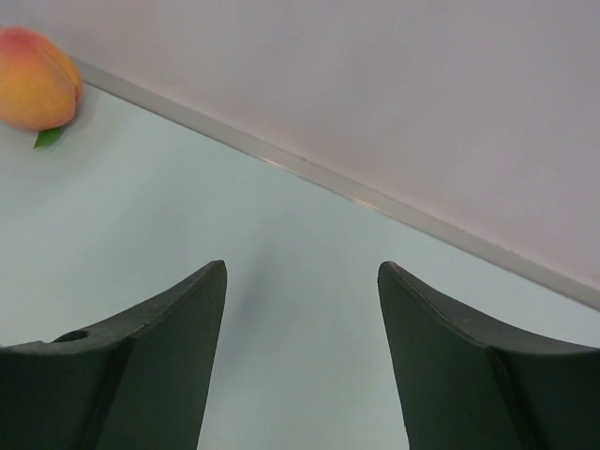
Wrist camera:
the peach @ (x=40, y=80) distance to camera: 0.30 m
the peach @ (x=40, y=80) lateral offset: left by 0.21 m
